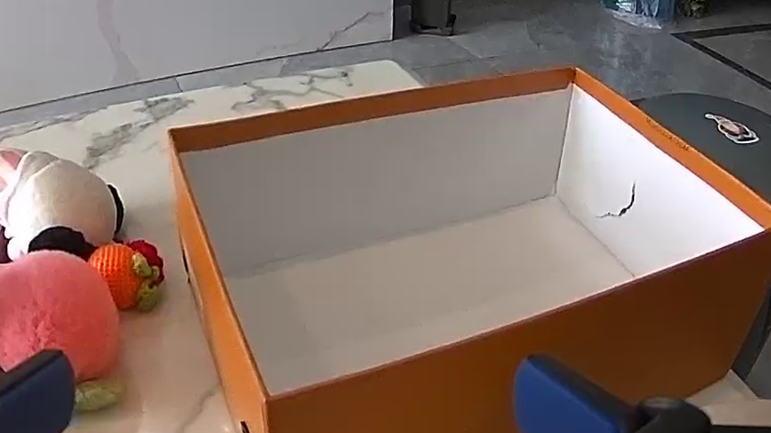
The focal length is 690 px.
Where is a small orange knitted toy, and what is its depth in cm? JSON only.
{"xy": [128, 270], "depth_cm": 42.1}
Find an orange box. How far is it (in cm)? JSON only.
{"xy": [378, 253], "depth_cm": 47.5}
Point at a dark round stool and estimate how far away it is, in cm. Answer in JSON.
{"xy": [760, 149], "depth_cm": 58.8}
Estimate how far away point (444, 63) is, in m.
1.780
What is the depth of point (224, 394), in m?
0.371
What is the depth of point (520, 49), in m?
1.856
